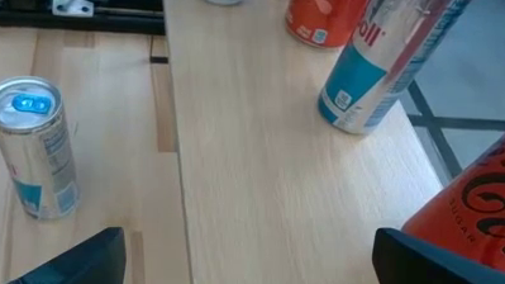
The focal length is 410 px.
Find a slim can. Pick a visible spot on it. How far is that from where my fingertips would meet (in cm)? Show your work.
Where the fingertips would meet: pixel (263, 249), depth ≈ 10.9 cm
Slim can: pixel (25, 113), depth ≈ 29.1 cm
Forward = object depth - fingertip depth = 29.1 - 10.9 = 18.2 cm
Right of the fingertips ≈ -15.0 cm
Down from the fingertips ≈ -6.5 cm
Distance = √(forward² + right² + down²) = √(18.2² + (-15.0)² + (-6.5)²) = 24.5 cm
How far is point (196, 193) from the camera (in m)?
0.27
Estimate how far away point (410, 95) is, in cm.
197.1
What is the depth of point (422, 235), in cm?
24.3
